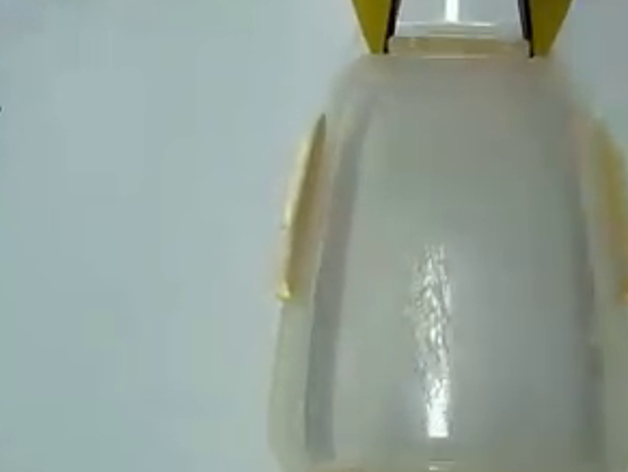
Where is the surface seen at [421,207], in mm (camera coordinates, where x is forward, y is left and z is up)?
(171, -41, 11)

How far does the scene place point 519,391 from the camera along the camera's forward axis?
0.131 metres

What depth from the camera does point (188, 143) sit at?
9.77 inches

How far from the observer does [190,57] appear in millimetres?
294

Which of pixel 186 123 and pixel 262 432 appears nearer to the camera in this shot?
pixel 262 432

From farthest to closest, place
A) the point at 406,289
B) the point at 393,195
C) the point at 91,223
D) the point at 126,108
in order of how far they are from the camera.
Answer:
the point at 126,108
the point at 91,223
the point at 393,195
the point at 406,289

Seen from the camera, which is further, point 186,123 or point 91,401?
point 186,123

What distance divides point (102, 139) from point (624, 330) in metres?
0.312

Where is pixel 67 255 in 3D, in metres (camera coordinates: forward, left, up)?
(0.239, 0.146, -0.006)

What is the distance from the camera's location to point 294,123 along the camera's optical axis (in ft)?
0.764

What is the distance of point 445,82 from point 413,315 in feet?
0.354

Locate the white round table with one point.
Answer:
[55, 298]

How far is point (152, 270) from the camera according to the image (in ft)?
0.701

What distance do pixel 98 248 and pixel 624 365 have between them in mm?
257

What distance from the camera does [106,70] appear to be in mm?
326

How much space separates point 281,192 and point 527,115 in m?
0.116

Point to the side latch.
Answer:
(298, 207)

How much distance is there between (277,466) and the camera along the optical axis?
15.6cm

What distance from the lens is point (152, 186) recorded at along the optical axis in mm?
241
